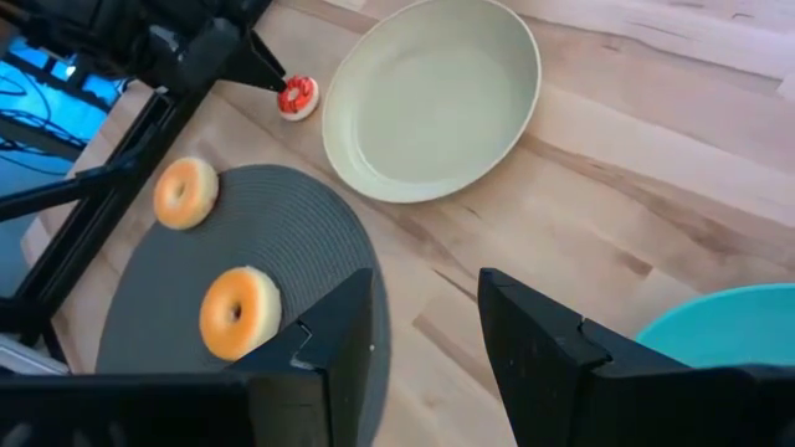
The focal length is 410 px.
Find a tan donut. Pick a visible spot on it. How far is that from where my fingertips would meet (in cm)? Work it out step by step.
Where the fingertips would meet: at (434, 289), depth ≈ 10.9 cm
Tan donut: at (241, 306), depth ≈ 35.7 cm
Ahead = object depth − fingertip depth = 35.7 − 10.9 = 24.8 cm
Right of the fingertips ≈ -14.7 cm
Down from the fingertips ≈ 5.8 cm
Total distance = √(ahead² + right² + down²) = √(24.8² + (-14.7)² + 5.8²) = 29.4 cm
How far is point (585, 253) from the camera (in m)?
0.28
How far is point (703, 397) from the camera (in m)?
0.04
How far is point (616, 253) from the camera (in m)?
0.27
